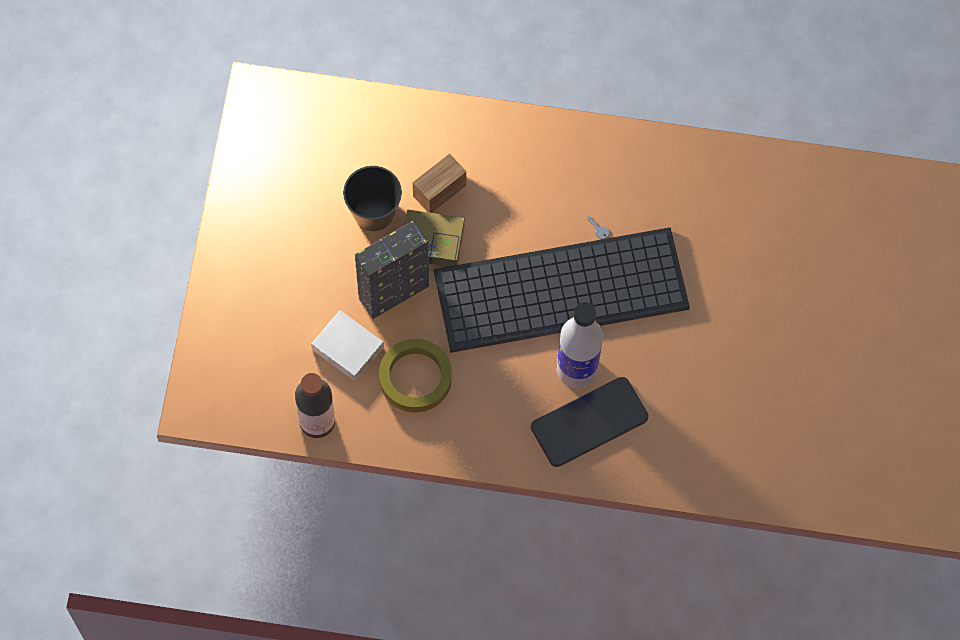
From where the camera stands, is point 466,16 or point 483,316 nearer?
point 483,316

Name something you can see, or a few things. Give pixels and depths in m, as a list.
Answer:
- bottle (580,348): 3.584 m

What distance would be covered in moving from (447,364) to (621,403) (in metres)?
0.258

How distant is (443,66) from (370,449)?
126.6 centimetres

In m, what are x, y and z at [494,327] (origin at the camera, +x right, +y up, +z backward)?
(0.021, -0.011, -3.739)

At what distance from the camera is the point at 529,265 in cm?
377.5

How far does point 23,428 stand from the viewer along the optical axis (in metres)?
4.505

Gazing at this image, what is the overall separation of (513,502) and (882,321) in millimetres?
935

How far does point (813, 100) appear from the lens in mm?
4751

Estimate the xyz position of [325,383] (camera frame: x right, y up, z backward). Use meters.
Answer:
(-0.217, -0.089, -3.591)

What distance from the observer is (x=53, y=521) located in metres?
4.446

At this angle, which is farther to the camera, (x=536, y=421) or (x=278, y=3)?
(x=278, y=3)

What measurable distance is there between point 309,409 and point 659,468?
514 millimetres

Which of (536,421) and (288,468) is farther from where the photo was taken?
(288,468)

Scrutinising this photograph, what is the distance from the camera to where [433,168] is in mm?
3790

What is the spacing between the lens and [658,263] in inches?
148.75

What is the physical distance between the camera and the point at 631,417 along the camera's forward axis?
3.702 meters

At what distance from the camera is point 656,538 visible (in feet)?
14.594
